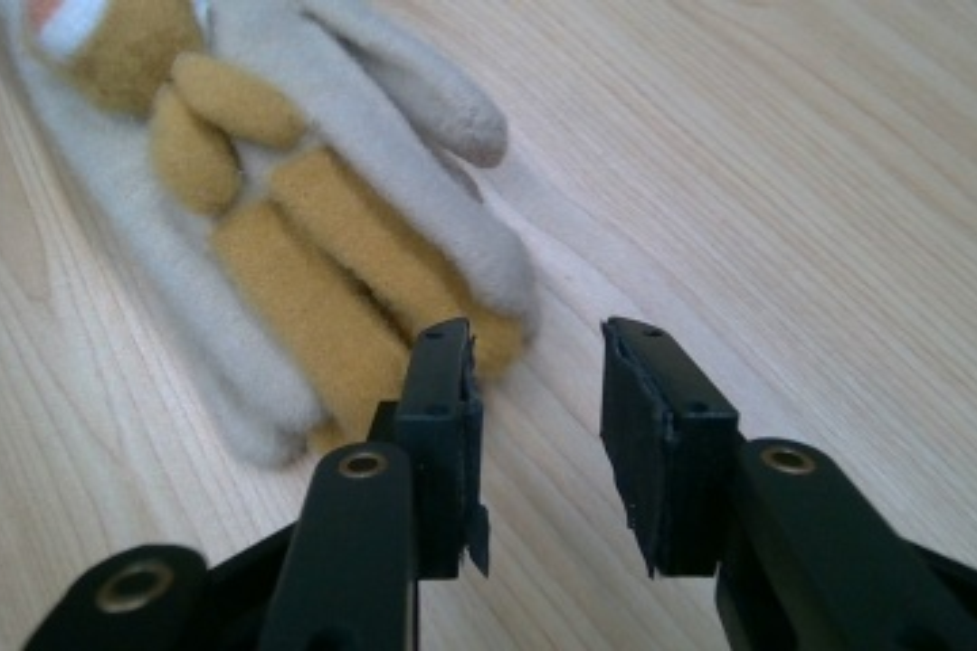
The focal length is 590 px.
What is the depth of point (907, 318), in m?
0.15
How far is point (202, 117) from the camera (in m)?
0.13
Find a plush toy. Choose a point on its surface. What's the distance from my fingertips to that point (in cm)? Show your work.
Where the fingertips would meet: pixel (534, 359), depth ≈ 11.2 cm
Plush toy: pixel (261, 123), depth ≈ 12.8 cm
Ahead = object depth - fingertip depth = 12.8 - 11.2 = 1.6 cm
Right of the fingertips ≈ -5.8 cm
Down from the fingertips ≈ -5.1 cm
Distance = √(ahead² + right² + down²) = √(1.6² + (-5.8)² + (-5.1)²) = 7.9 cm
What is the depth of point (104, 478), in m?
0.14
